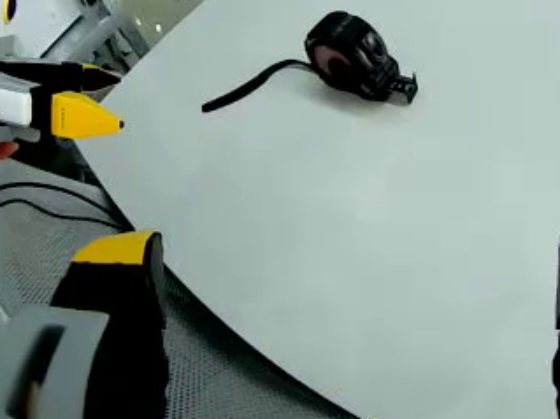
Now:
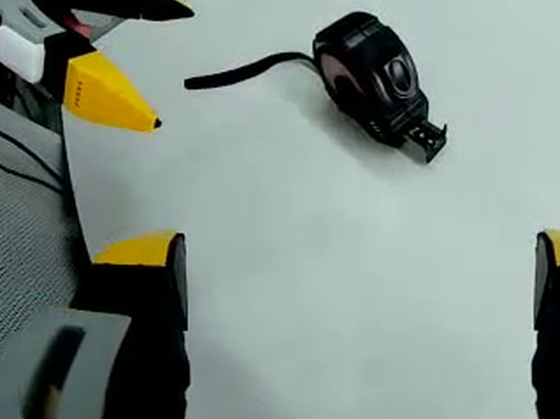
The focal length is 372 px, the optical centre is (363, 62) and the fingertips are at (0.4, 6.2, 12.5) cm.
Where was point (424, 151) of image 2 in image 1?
[405, 96]
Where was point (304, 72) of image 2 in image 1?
[298, 73]
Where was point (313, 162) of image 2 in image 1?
[323, 132]
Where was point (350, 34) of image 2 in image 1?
[331, 27]
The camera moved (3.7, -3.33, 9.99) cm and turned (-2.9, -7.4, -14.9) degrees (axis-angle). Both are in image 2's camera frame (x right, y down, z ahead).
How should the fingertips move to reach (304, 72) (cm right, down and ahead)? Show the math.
Same point in image 1: (298, 73)
Lens distortion: small
Corrected for the turn = (298, 73) rotated by (2.9, 7.4, 14.9) degrees = (348, 44)
Shift in x = 348 - 304 = 44 px
Pixels from centre = 348 - 363 = -15 px
Depth = (focal length · move right - pixels from centre · move ahead) / shift = (372 · 3.7 - (-15) · 9.99) / 44 = (1376.4 - (-149.85)) / 44 = 1526.25 / 44 = 34.7 cm
Right of the camera = (x - centre x) · depth / focal length = (304 - 363) · 34.7 / 372 = -5.5 cm
Down from the camera = (y - centre y) · depth / focal length = (72 - 62) · 34.7 / 372 = 0.9 cm
From the fingertips = (right, down, depth) - fingertips = (-5.5, 0.9, 34.7) - (0.4, 6.2, 12.5) = (-5.9, -5.3, 22.2) cm
Between the fingers? no
